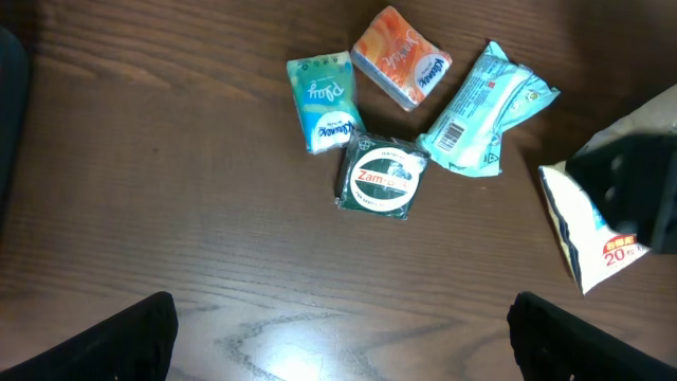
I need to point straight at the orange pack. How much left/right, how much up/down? right by 5.2cm, up by 4.3cm
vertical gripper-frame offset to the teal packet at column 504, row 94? up by 1.8cm
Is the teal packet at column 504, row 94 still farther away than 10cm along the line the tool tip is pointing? yes
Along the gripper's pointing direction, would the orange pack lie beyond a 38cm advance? no
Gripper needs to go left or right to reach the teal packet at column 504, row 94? right
